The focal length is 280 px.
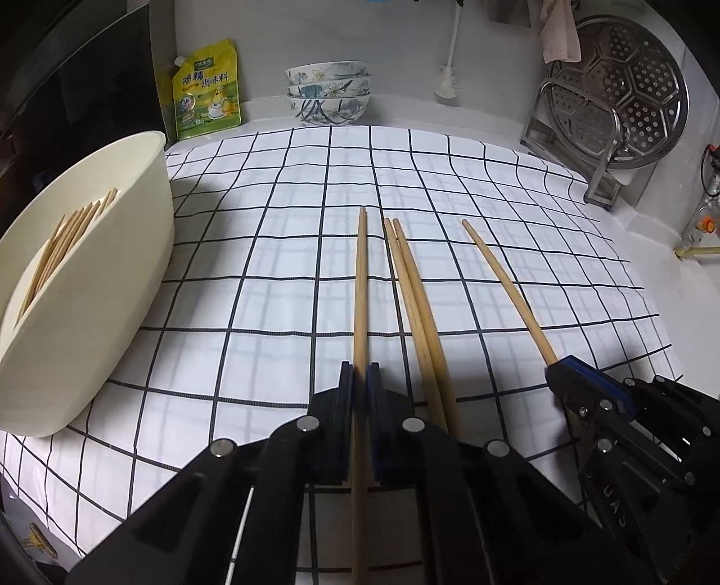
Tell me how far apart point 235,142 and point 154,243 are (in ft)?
0.73

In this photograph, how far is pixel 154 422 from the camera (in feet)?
0.33

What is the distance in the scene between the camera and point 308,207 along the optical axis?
0.21 metres

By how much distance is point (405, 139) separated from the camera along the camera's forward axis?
0.28 meters

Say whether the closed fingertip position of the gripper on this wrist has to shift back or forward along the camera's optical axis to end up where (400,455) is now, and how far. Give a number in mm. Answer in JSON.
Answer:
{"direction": "back", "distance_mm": 61}

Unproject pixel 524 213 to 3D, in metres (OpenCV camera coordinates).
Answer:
(0.170, -0.092, 0.237)

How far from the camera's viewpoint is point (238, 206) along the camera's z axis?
21.0 cm

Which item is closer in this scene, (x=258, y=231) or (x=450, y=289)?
(x=450, y=289)

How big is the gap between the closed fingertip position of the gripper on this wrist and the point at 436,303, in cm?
6.4

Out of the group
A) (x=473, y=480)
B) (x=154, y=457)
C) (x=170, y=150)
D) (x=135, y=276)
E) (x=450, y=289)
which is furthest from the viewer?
(x=170, y=150)

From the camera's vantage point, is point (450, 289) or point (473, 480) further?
point (450, 289)

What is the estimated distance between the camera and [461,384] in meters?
0.13

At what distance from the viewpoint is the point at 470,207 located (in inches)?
9.10

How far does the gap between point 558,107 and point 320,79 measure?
0.41m

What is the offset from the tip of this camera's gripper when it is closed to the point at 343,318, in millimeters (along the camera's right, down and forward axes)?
(-9, -26, 19)

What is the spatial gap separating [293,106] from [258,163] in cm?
12.0

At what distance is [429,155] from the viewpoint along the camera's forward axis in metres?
0.28

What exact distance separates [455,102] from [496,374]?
0.48m

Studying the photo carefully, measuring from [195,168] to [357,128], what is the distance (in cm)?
19.8

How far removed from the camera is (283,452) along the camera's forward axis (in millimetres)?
63

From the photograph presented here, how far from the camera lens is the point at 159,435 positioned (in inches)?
3.87

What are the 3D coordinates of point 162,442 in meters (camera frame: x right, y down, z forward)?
(-0.097, 0.069, 0.096)

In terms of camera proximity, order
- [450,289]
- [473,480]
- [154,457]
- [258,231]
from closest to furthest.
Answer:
[473,480], [154,457], [450,289], [258,231]

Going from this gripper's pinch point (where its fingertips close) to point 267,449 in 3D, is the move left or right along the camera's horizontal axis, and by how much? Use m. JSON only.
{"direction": "left", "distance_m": 0.024}

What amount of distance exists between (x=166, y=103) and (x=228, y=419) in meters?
0.50

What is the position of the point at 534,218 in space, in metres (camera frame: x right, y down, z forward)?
(0.180, -0.086, 0.234)

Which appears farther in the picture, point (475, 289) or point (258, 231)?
point (258, 231)
